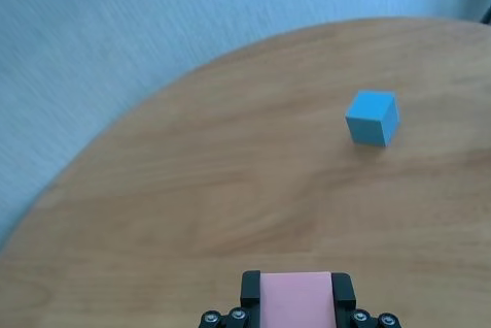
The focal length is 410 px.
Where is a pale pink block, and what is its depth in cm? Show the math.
Location: (297, 314)
Opposite edges: (260, 318), (333, 316)
Size in the image = √((333 - 260)² + (318 - 316)²) = 73 px
True size ≈ 2.8 cm
Depth = focal length · true size / size in the image = 410 · 2.8 / 73 = 15.7 cm
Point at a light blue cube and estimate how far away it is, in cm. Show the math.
Location: (373, 115)
Opposite edges: (372, 91), (372, 144)
Size in the image = 144 - 91 = 53 px
True size ≈ 4.3 cm
Depth = focal length · true size / size in the image = 410 · 4.3 / 53 = 33.3 cm
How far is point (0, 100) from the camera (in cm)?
42.3
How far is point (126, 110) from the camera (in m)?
0.532
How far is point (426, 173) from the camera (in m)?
0.294
